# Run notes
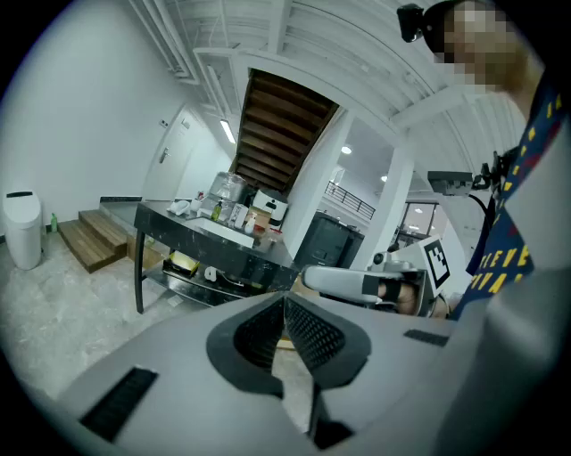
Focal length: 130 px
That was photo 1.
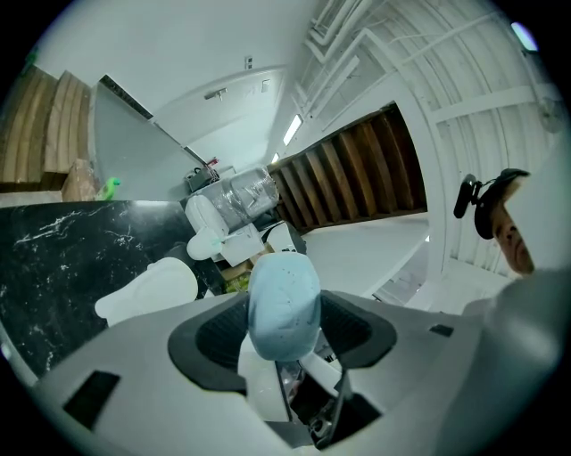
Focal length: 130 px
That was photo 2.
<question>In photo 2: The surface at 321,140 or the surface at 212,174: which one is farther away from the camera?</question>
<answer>surface at 212,174</answer>
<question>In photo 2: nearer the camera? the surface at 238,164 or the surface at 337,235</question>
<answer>surface at 337,235</answer>
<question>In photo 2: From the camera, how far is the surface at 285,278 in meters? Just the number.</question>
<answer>0.09</answer>
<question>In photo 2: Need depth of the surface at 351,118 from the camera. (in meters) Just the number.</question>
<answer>1.40</answer>
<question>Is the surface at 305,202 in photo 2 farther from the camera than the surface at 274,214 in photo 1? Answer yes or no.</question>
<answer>yes</answer>
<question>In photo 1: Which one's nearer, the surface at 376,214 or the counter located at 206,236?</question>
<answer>counter located at 206,236</answer>
